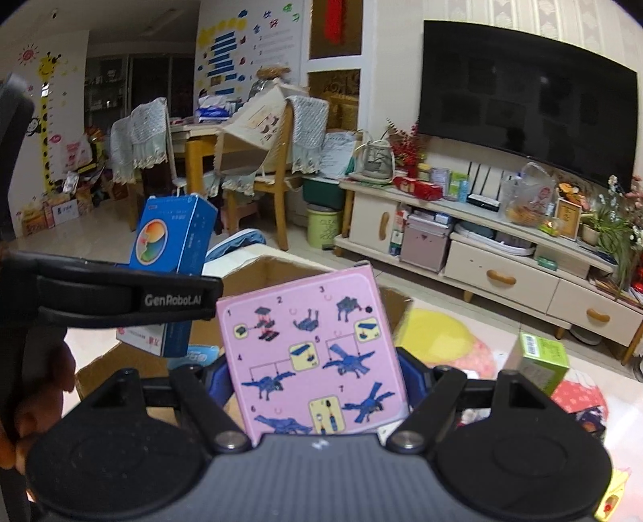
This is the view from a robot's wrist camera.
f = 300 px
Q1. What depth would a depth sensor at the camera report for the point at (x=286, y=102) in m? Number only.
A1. 1.19

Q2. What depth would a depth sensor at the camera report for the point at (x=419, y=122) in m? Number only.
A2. 1.24

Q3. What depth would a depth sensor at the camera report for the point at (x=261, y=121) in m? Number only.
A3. 1.23

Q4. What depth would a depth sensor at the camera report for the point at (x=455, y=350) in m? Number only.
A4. 0.37

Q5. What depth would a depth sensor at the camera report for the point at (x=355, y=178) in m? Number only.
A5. 1.36

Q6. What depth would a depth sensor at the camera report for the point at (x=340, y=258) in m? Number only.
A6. 1.51

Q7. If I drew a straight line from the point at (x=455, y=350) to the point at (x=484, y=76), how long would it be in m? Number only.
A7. 1.30

